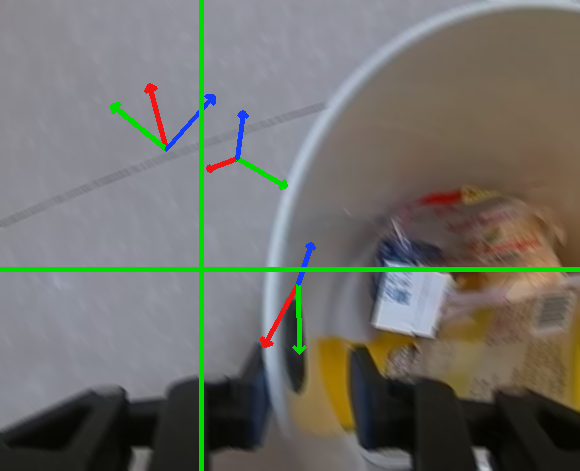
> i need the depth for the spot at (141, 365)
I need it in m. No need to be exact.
0.39 m.
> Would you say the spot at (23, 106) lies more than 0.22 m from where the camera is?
Yep.
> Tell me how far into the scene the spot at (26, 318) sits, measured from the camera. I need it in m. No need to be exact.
0.42 m.
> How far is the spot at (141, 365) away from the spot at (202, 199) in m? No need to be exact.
0.15 m.
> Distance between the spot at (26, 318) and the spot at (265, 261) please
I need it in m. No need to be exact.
0.24 m.
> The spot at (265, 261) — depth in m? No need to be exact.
0.40 m.
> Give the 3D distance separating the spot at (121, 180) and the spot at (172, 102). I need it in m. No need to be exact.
0.09 m.
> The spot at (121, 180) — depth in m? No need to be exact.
0.43 m.
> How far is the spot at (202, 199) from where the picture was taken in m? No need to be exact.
0.42 m.
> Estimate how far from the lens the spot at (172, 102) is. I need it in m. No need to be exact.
0.44 m.
